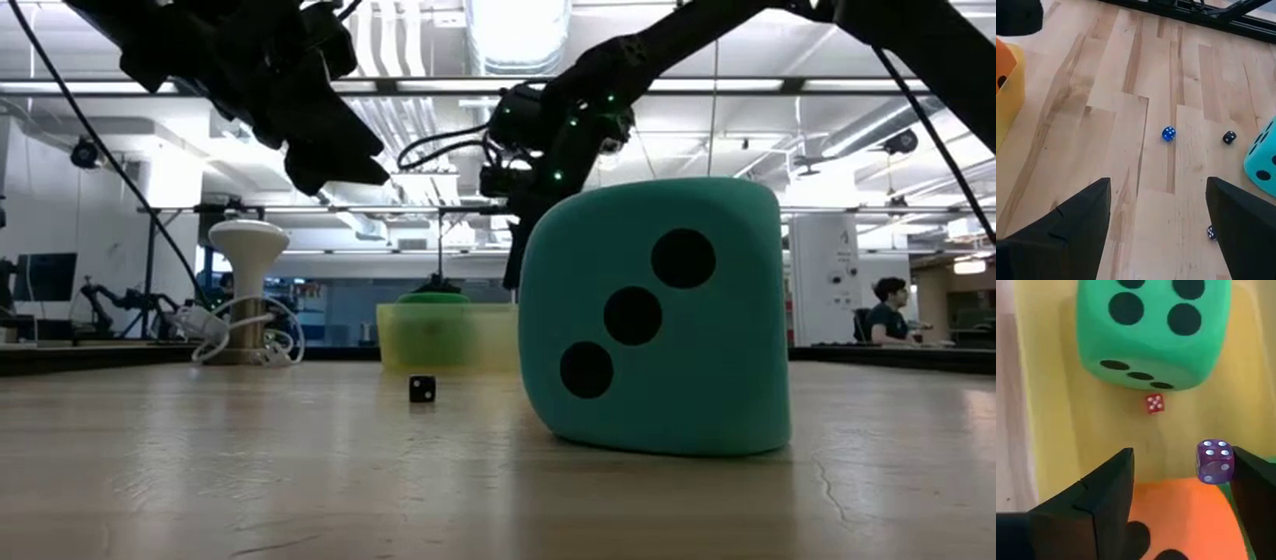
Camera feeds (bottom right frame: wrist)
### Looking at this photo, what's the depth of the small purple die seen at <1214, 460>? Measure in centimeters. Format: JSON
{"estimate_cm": 9.4}

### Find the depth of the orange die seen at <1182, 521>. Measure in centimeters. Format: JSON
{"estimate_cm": 11.3}

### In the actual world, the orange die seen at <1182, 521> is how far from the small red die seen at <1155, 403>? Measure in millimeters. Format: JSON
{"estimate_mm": 102}

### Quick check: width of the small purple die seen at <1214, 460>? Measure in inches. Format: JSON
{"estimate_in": 0.6}

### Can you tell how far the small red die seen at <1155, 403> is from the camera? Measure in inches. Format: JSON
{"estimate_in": 7.7}

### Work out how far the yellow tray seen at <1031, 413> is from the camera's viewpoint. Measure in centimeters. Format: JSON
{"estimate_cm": 18.9}

